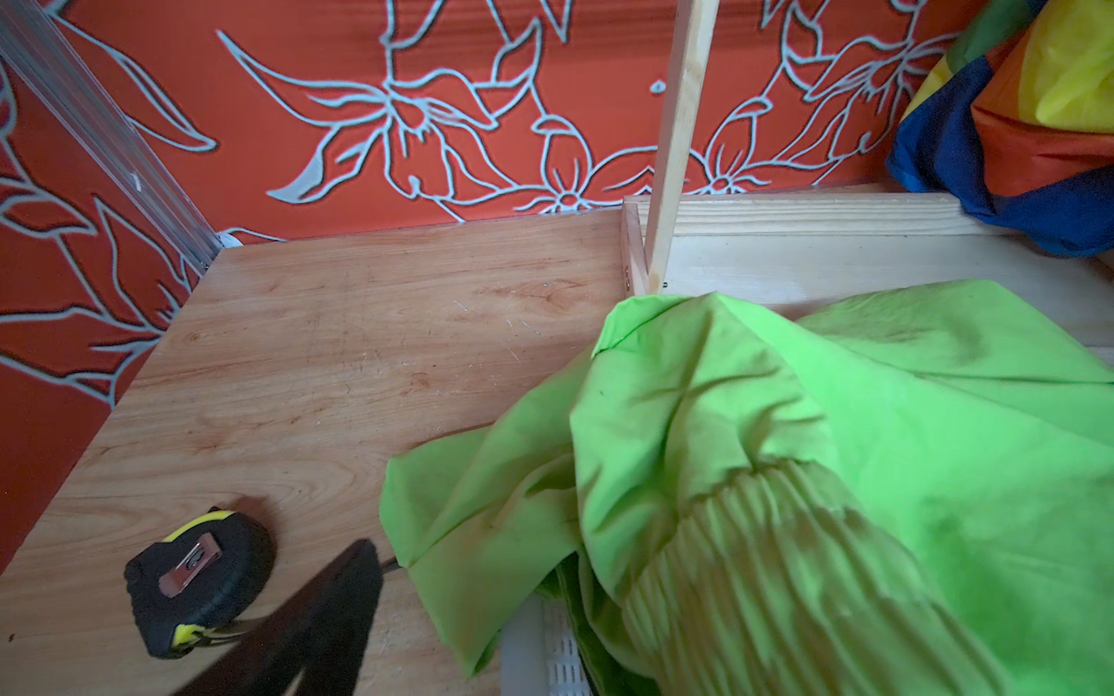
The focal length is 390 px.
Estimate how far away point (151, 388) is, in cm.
38.0
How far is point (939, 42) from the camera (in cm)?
48.2
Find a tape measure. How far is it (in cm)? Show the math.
Location: (195, 578)
Opposite edges: (172, 534), (227, 624)
Apparent size = √((227 − 172)² + (624 − 534)²) = 105 px
Physical size ≈ 7.0 cm
Distance from the camera = focal length × physical size / apparent size = 390 × 7.0 / 105 = 26.0 cm
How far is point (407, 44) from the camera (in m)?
0.415
